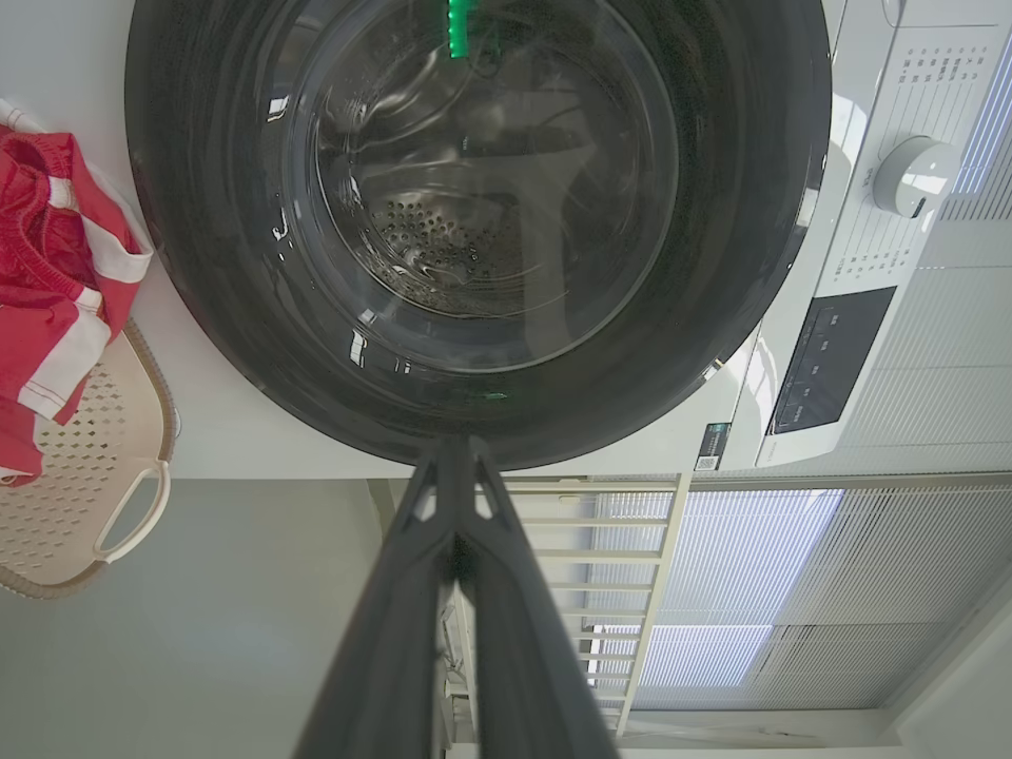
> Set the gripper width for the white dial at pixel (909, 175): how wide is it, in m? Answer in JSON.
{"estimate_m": 0.051}
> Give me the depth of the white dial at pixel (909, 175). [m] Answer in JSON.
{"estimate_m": 0.353}
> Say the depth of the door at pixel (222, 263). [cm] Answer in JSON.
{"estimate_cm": 38.5}
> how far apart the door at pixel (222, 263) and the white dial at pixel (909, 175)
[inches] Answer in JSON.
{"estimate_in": 20.0}
